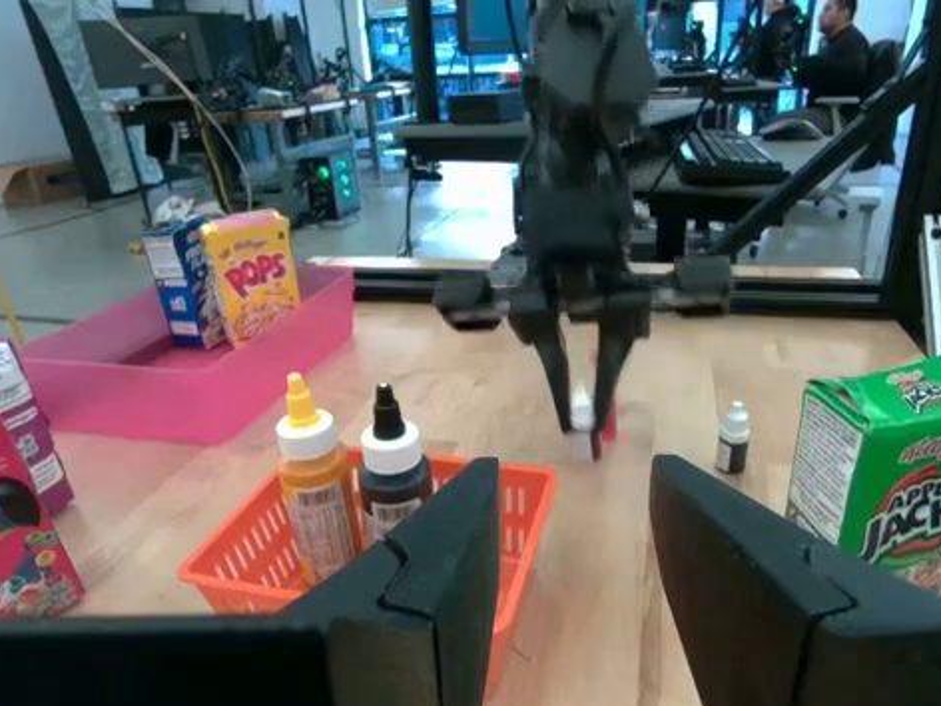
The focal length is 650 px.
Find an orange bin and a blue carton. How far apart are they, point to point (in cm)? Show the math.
Orange bin: at (248, 539), depth ≈ 32.3 cm
Blue carton: at (176, 240), depth ≈ 60.6 cm
Offset across the image ≈ 27.6 cm
Depth offset = 60.6 − 32.3 = 28.3 cm
Straight-line distance = √(offset across the image² + depth offset²) = √(27.6² + 28.3²) = 39.5 cm
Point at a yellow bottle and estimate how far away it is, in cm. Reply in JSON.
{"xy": [313, 469], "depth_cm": 31.1}
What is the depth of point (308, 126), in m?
4.906
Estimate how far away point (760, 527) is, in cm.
7.7
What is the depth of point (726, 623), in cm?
7.7
